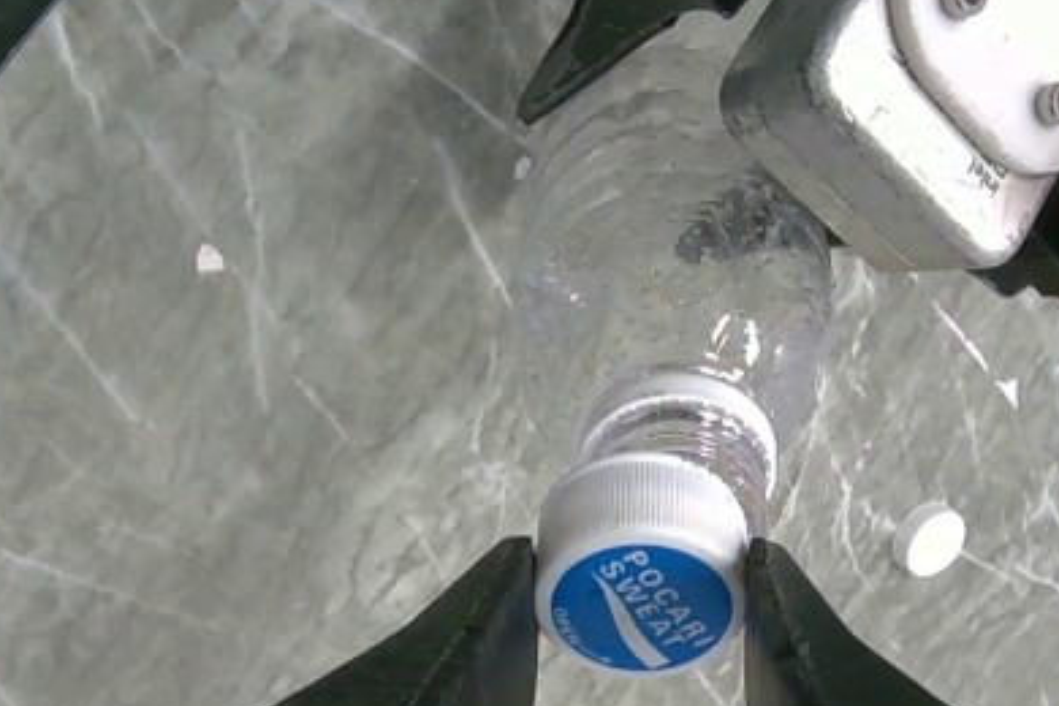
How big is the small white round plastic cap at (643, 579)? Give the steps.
Real size: about 3.1 cm
Opposite edges: (643, 454), (643, 674)
Apparent size = 674 - 454 = 220 px
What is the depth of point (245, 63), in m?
0.313
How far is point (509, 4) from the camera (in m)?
0.343
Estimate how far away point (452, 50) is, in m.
0.341
